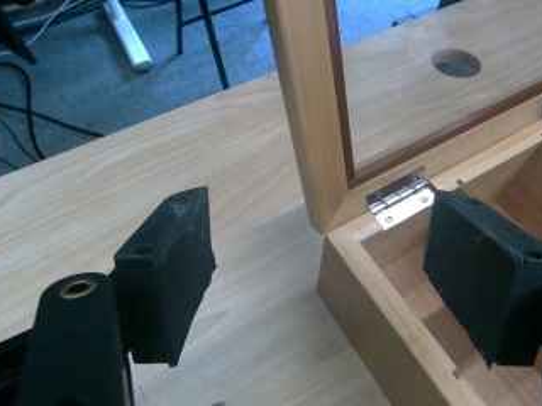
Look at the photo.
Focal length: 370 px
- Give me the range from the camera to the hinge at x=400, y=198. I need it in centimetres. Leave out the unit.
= 19.1
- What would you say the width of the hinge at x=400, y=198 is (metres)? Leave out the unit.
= 0.018
